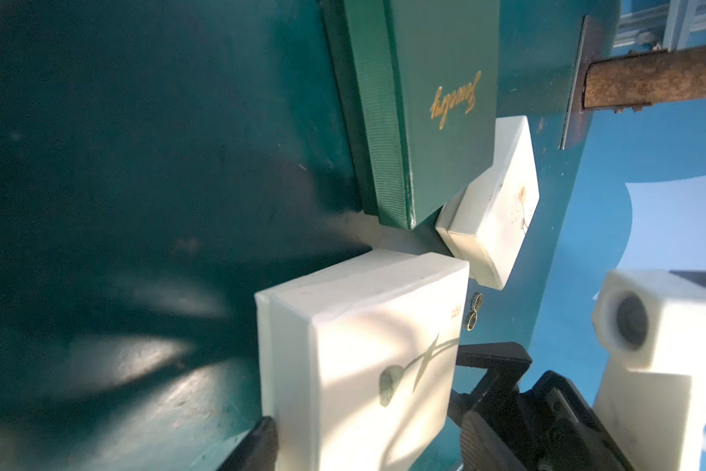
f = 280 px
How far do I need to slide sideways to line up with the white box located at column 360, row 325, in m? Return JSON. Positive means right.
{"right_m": -0.004}
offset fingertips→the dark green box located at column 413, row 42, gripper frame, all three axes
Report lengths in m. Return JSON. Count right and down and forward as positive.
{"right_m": 0.014, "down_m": -0.105, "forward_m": 0.053}
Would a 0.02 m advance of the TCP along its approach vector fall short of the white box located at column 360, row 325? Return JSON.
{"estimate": false}
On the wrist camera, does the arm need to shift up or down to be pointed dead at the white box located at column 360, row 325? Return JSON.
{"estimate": "up"}
